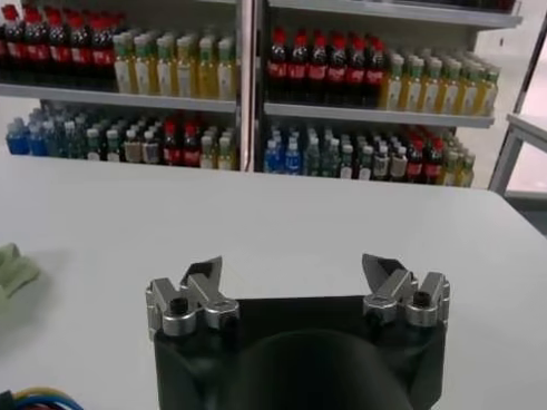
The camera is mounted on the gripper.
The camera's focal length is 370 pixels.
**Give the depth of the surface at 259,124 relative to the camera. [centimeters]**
136.0 centimeters

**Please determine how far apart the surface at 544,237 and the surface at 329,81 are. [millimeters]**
1004 millimeters

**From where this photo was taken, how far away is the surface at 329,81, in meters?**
1.339 meters

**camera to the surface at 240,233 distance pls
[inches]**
18.0 inches

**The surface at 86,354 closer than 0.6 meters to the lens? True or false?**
true

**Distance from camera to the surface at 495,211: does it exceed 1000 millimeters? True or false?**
false

